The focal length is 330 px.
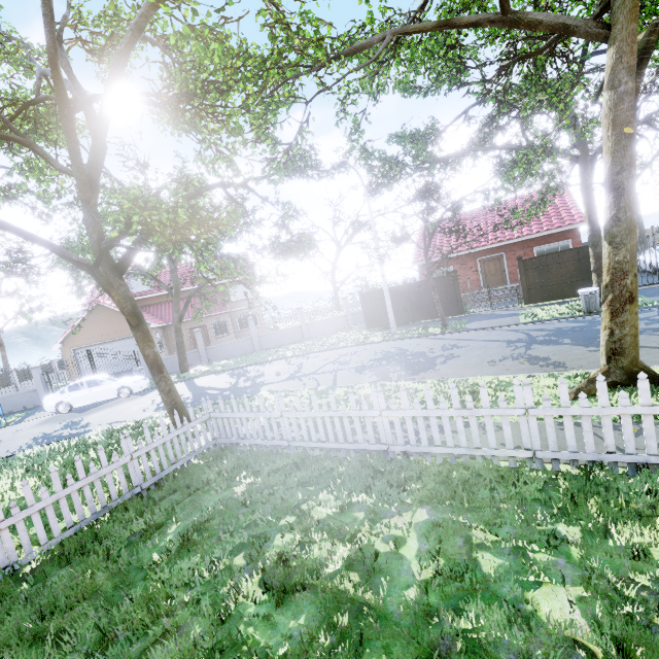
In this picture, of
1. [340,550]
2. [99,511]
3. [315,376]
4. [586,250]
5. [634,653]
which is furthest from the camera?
[586,250]

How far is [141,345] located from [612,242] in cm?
1107

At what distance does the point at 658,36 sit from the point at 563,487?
7.91 meters

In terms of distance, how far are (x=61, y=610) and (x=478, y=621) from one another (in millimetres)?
4211

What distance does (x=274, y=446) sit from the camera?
6.80 meters

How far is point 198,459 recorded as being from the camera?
6590 millimetres

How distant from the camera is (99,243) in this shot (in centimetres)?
863

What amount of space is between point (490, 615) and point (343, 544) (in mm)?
1485

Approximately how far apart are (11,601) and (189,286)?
30.2 m

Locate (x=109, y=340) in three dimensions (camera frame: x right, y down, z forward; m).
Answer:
(-16.72, 0.82, 25.06)

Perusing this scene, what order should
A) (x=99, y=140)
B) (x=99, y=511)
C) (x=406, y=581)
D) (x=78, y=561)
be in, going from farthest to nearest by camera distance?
(x=99, y=140), (x=99, y=511), (x=78, y=561), (x=406, y=581)

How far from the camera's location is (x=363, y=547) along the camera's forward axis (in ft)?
11.5

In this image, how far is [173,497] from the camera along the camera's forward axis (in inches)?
214

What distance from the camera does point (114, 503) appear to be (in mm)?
5398

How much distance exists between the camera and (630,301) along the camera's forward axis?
5.86m

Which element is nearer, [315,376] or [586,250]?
[315,376]

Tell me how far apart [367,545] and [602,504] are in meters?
2.44

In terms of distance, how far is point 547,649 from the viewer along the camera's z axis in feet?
7.41

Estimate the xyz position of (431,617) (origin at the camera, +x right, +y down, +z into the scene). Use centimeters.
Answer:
(82, 230, 263)

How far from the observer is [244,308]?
3347 centimetres

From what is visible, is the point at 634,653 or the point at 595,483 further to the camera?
the point at 595,483

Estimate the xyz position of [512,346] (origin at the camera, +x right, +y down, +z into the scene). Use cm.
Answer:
(598, 56, 1079)

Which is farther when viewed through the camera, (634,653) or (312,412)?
(312,412)
